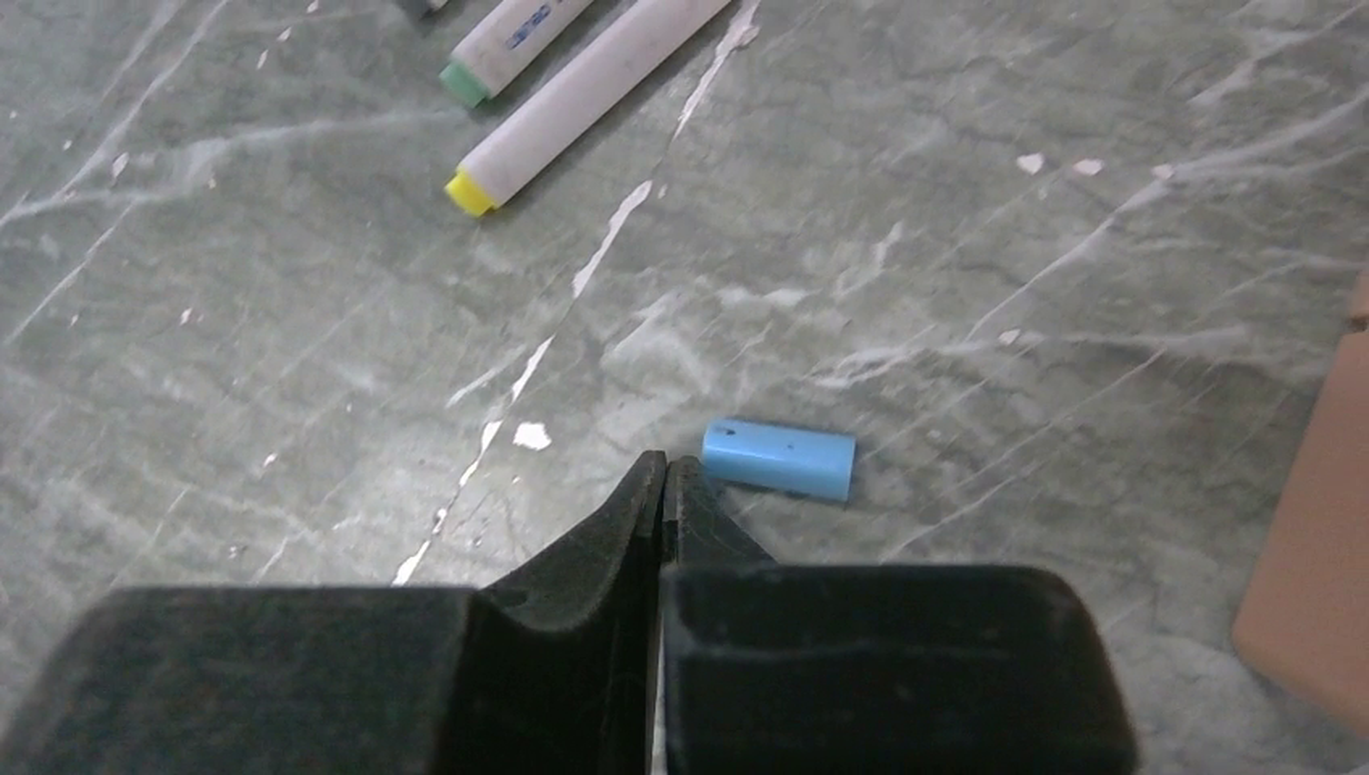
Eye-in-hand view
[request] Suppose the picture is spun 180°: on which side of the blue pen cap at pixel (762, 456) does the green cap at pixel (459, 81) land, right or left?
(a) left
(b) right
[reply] b
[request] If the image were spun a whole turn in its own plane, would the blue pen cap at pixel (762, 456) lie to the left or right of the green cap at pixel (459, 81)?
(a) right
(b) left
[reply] a
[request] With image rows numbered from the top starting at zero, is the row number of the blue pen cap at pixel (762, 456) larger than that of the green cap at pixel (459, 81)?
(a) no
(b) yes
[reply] b
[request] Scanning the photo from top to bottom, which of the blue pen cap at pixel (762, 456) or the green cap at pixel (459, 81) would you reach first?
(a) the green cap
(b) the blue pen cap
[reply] a
